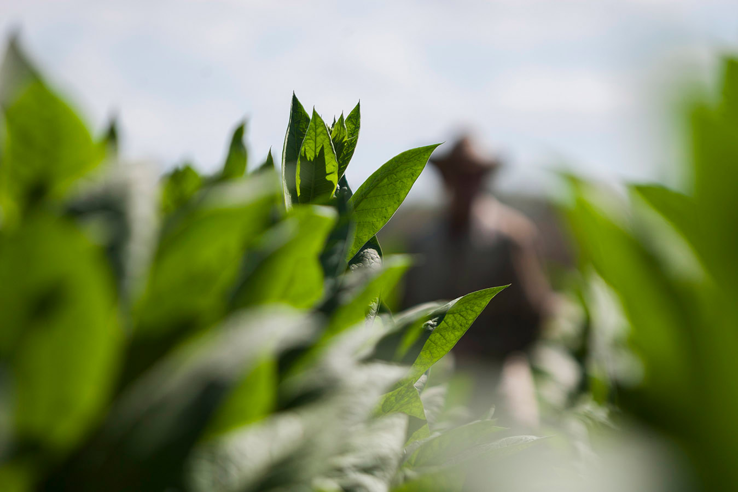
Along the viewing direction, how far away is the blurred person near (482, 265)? 314.7 cm
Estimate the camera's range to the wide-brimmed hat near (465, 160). 339.2 cm
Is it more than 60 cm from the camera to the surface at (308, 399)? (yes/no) Yes
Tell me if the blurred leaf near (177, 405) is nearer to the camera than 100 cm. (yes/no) Yes
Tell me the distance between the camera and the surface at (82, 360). 73.2 cm
